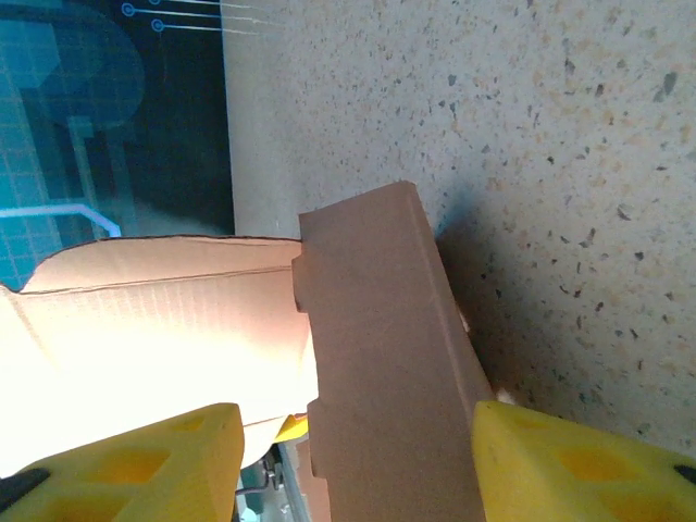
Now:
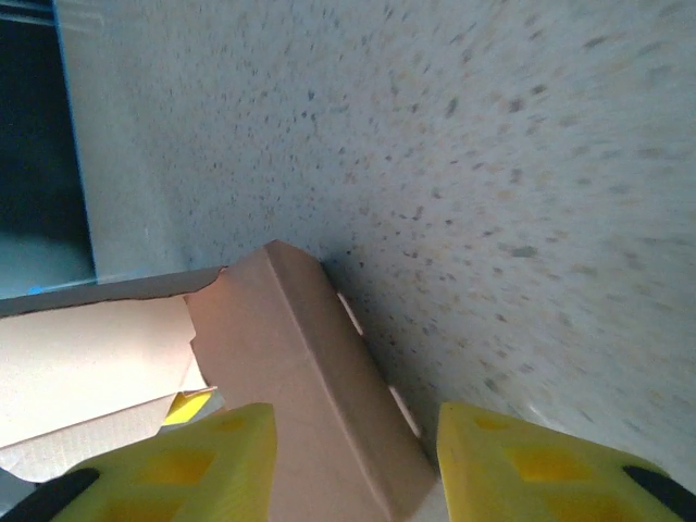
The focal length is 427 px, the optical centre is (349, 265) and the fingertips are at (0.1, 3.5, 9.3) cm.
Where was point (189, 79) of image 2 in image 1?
[323, 70]
